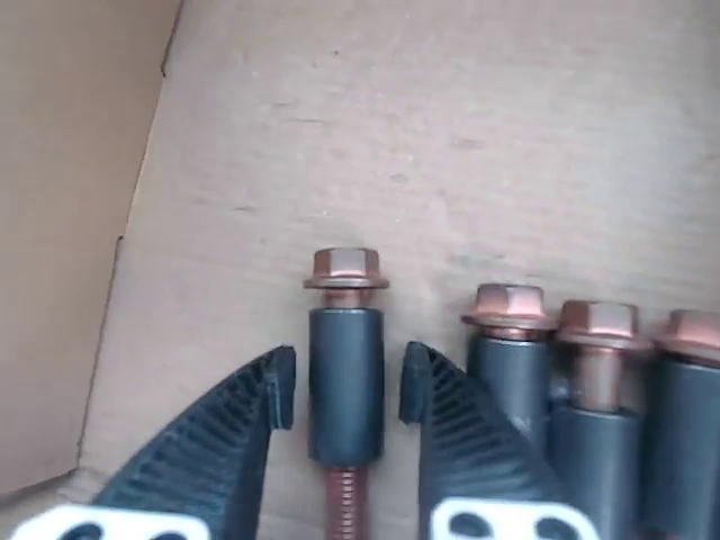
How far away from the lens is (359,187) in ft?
0.496

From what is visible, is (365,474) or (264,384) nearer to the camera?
(264,384)

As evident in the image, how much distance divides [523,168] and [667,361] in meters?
0.060

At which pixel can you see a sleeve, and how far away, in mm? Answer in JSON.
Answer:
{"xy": [345, 398], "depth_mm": 125}

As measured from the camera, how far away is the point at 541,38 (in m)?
0.144

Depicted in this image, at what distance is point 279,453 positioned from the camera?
0.489 ft

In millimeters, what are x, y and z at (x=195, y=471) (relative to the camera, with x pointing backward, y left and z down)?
(-85, 26, 34)

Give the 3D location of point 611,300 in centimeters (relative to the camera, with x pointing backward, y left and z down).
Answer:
(-13.4, -6.8, 1.0)

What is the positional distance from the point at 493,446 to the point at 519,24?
0.116 m

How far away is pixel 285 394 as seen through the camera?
115mm

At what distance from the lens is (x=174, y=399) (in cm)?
15.8

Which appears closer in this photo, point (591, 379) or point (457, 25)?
point (591, 379)

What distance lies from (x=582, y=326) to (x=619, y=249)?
0.031 meters

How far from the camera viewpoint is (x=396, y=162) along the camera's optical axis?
0.150m

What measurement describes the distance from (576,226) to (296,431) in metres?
0.097

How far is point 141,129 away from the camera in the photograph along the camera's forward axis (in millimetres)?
165

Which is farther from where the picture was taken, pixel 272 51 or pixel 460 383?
pixel 272 51

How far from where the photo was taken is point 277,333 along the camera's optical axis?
153mm
